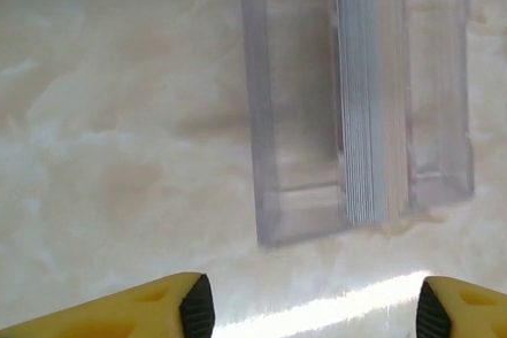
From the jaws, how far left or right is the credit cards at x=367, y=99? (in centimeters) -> right by 1.8 centimeters
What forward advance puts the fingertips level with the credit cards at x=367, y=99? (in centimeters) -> roughly 7.3 centimeters
